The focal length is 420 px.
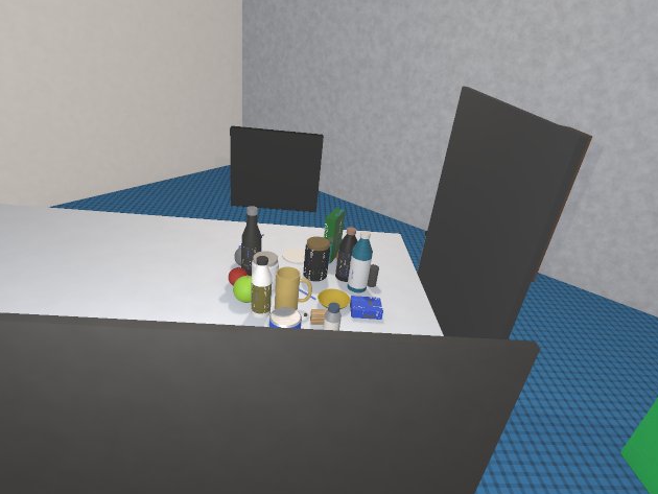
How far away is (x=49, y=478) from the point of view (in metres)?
0.837

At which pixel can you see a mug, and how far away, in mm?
(289, 288), 1117 mm

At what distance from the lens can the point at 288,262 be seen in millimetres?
1404

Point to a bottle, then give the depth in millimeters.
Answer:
(332, 318), 1052 millimeters

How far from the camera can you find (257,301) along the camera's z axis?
1105mm

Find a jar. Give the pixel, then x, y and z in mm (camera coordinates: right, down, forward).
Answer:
(316, 258), at (-37, 36, 1272)

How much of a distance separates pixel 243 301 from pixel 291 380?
466 mm

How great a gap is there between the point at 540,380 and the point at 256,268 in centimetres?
191.3

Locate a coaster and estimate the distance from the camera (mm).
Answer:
[295,255], 1444 mm

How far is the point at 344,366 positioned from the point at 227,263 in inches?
29.32

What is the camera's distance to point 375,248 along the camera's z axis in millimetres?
1563

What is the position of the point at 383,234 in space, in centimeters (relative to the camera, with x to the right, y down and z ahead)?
(22.1, -5.0, 167.4)

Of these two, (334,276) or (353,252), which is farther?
(334,276)

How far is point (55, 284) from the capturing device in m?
1.168

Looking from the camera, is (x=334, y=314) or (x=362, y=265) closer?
(x=334, y=314)

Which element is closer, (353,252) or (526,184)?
(526,184)

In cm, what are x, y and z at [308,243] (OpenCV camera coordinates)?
(-6.3, -0.9, 127.1)

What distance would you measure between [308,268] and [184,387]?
62.4 centimetres

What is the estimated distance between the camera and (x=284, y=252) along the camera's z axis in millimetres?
1455

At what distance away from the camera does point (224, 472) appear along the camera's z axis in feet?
2.793

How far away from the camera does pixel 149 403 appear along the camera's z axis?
748mm
